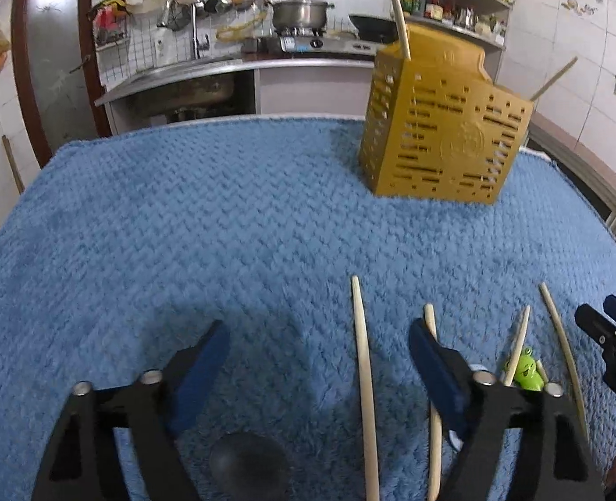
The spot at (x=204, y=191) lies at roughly 236 mm from the camera.
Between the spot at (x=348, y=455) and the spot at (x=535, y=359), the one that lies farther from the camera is the spot at (x=535, y=359).
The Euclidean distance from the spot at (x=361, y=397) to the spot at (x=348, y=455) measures 32 mm.
